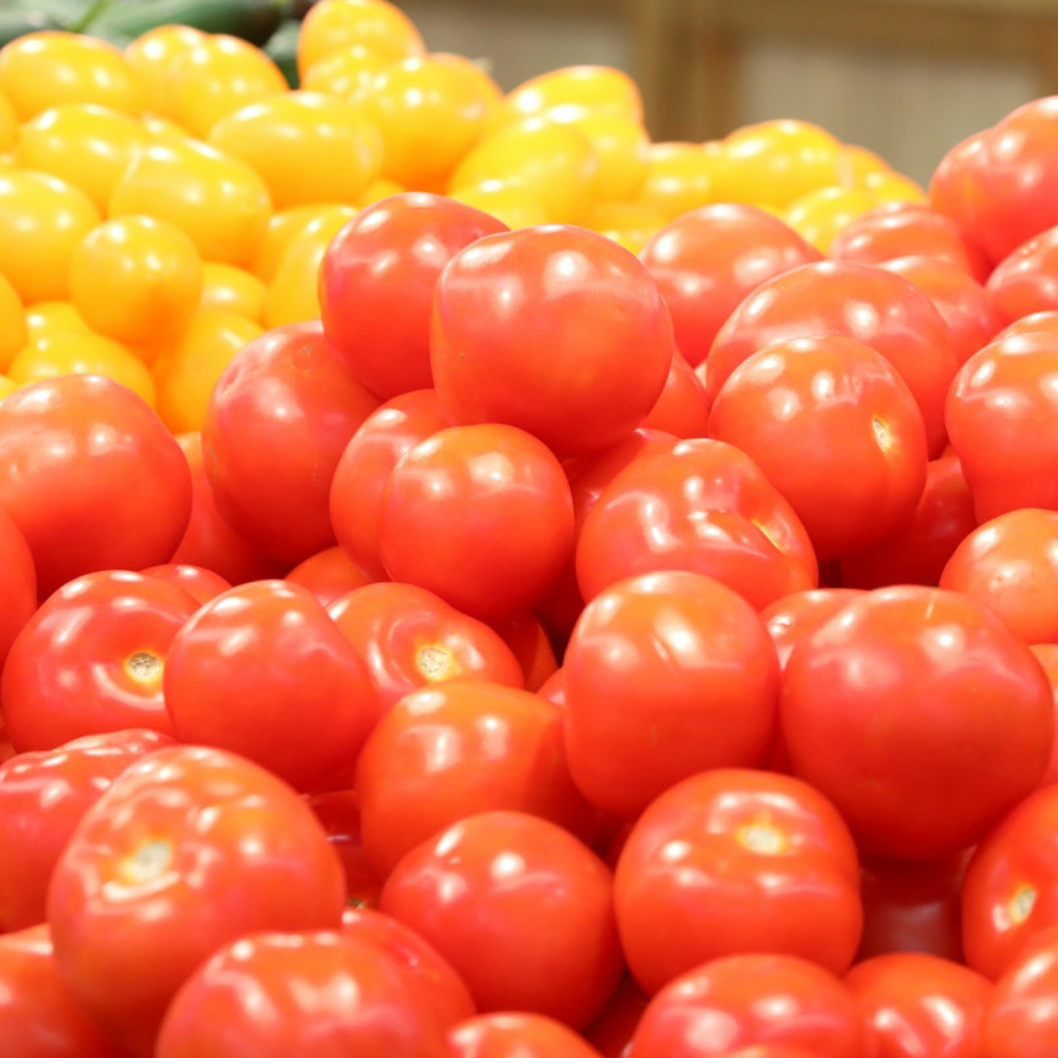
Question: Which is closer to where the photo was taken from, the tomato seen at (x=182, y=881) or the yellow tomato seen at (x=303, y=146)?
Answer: The tomato.

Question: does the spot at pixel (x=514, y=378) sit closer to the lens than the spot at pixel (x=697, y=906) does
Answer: No.

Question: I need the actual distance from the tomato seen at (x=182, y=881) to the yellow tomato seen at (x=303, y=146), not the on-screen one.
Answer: About 50.1 cm.

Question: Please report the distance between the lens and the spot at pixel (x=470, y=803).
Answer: About 57.6 cm.

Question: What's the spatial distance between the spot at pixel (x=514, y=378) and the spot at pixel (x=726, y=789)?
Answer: About 13.2 cm.

